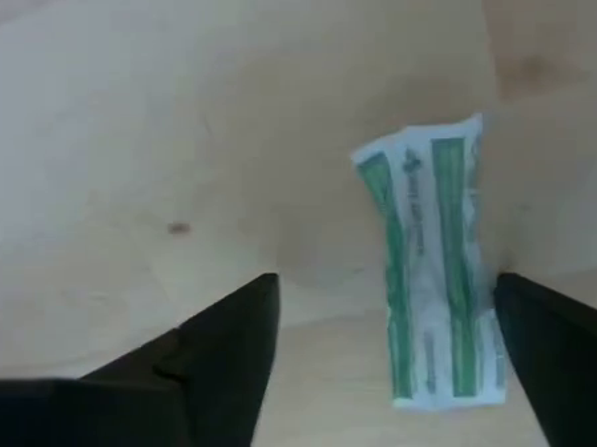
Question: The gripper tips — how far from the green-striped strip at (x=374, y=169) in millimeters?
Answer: 31 mm.

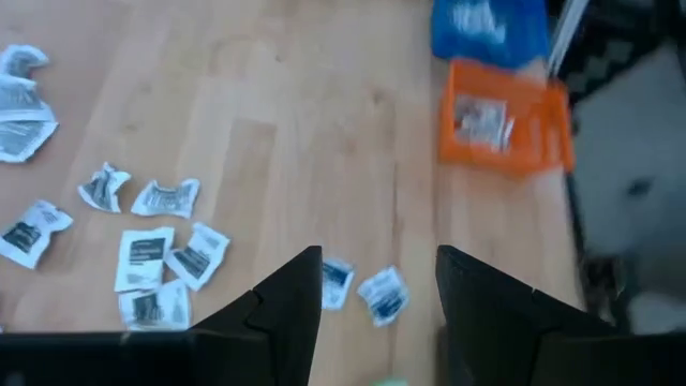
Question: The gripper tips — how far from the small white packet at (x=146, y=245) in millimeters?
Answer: 288 mm.

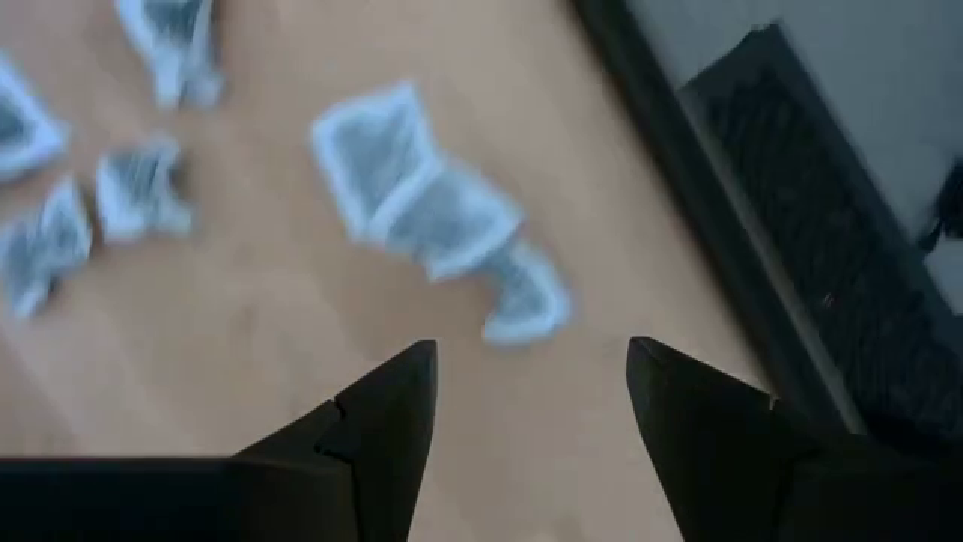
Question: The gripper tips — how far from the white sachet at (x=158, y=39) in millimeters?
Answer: 214 mm.

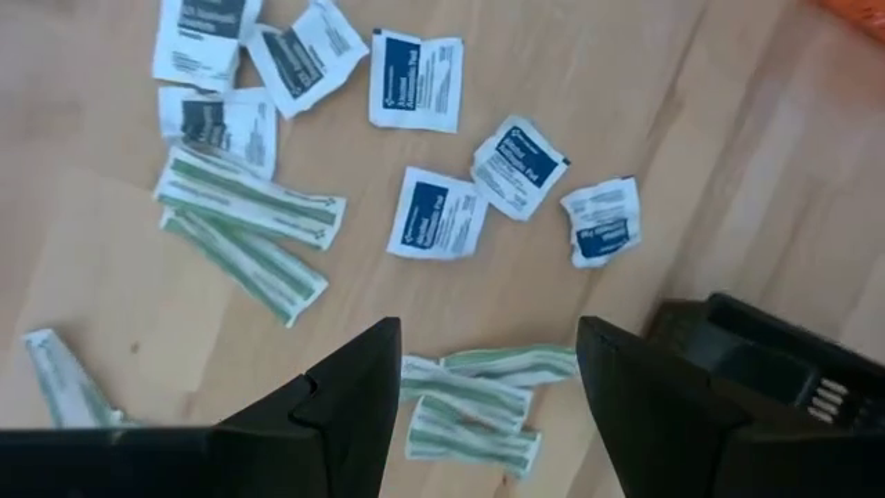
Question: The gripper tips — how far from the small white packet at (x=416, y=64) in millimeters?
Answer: 174 mm.

